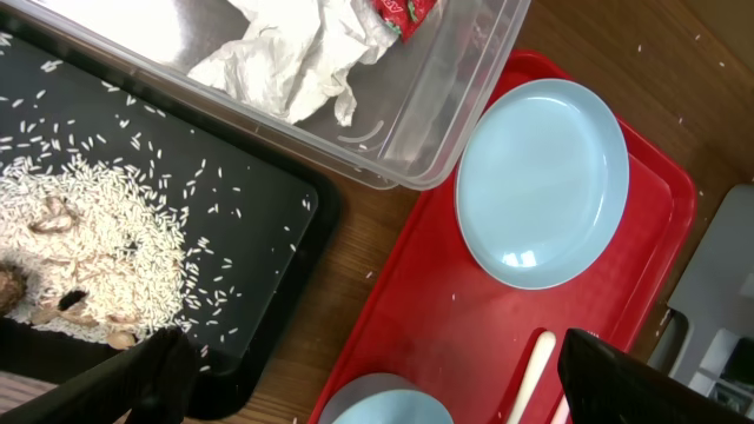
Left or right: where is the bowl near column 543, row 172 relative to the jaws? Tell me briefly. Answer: Hmm, right.
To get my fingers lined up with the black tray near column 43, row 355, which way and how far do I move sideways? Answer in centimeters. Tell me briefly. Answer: For the black tray near column 43, row 355: 22.0 cm left.
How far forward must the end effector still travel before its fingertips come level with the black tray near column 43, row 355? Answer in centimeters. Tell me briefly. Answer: About 11.2 cm, forward only.
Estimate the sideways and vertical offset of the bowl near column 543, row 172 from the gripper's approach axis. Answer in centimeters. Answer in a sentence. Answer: It's 15.4 cm right and 4.9 cm down in the gripper's frame.
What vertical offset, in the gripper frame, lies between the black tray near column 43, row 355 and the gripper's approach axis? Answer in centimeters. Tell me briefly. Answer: Move 12.2 cm down.
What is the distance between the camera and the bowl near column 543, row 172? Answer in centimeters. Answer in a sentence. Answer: The camera is 35.3 cm from the bowl near column 543, row 172.
